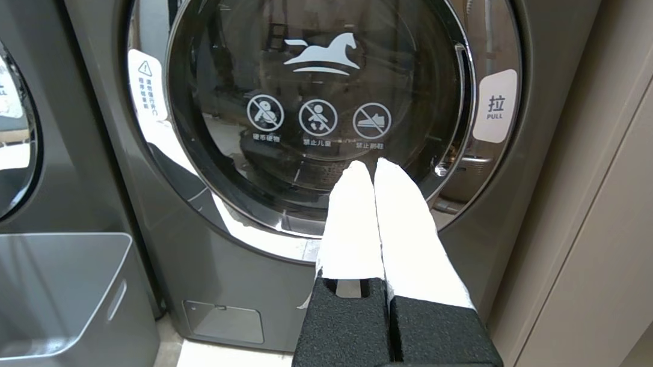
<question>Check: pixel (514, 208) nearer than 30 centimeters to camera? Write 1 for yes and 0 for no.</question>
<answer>0</answer>
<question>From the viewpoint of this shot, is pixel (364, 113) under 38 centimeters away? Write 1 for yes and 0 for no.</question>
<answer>0</answer>
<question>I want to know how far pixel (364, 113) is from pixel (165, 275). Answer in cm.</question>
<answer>51.8 centimeters</answer>
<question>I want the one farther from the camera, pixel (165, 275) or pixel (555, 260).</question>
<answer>pixel (165, 275)</answer>
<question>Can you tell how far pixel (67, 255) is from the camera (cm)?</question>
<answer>76.0 centimeters</answer>
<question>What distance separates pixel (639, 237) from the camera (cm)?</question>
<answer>56.9 centimeters</answer>
